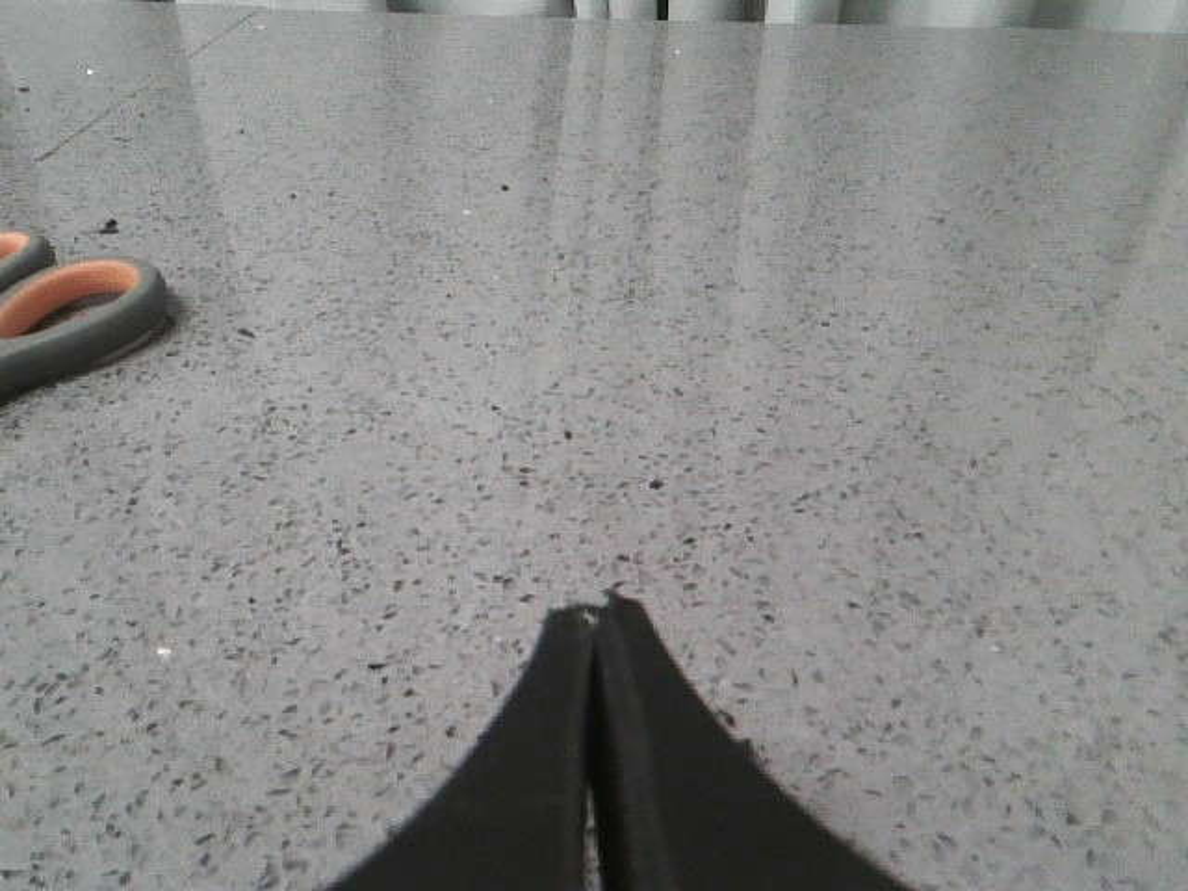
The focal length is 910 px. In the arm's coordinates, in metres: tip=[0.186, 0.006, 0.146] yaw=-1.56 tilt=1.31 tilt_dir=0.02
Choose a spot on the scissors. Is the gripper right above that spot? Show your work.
Scissors: at (43, 353)
Going straight down, the gripper lands at: (615, 840)
Error right in the image ≈ -0.141 m
Error up in the image ≈ 0.125 m
Image right, in the arm's axes = (cos(yaw), sin(yaw)) = (cos(-1.56), sin(-1.56)) = (0.011, -1.000)
Image up, in the arm's axes = (-sin(yaw), cos(yaw)) = (1.000, 0.011)
Move = error right * image right + error up * image up = -0.141 * (0.011, -1.000) + 0.125 * (1.000, 0.011) = (0.123, 0.142) m
New position = tip + move = (0.186, 0.006) + (0.123, 0.142) = (0.309, 0.148) m
Distance to move = sqrt(0.123^2 + 0.142^2) = 0.188 m
Lined up (within 0.02 m)? 0.188 >= 0.02, so no
